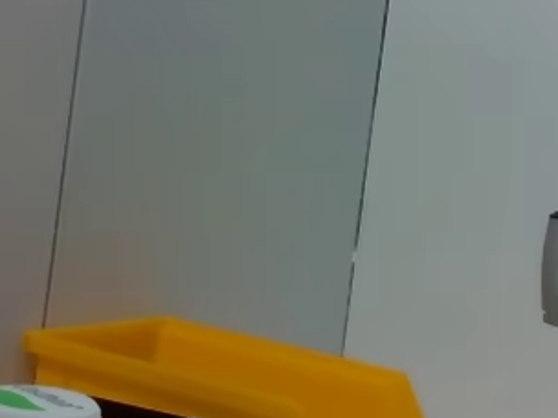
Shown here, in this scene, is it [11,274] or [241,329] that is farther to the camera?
[241,329]

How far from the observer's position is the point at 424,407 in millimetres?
991

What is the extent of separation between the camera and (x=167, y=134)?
731mm

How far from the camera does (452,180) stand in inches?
38.23

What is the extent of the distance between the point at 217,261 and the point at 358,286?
0.230 metres

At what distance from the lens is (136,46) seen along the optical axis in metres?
0.685

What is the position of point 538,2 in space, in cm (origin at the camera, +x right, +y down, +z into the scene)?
(21.4, -17.1, 93.2)

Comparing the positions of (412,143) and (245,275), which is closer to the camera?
(245,275)

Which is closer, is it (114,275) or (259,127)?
(114,275)

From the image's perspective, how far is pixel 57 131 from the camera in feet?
2.088

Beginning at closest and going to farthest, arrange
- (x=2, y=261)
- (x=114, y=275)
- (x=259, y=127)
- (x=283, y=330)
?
(x=2, y=261) → (x=114, y=275) → (x=259, y=127) → (x=283, y=330)

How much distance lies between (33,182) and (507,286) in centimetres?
47.1

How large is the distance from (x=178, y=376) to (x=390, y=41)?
486 millimetres

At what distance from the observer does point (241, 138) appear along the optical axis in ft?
2.660

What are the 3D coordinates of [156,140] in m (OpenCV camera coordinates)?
(-0.079, -0.045, 0.722)

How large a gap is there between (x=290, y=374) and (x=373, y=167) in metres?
0.332

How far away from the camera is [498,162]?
3.129 ft

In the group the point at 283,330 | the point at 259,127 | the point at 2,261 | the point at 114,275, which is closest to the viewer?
the point at 2,261

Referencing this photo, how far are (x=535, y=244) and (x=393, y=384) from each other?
1.012ft

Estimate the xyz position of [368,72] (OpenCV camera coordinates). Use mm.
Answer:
(77, -119, 970)

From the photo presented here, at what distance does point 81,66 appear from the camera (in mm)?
643

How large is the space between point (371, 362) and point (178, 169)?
34.0 cm

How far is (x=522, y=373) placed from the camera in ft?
3.126
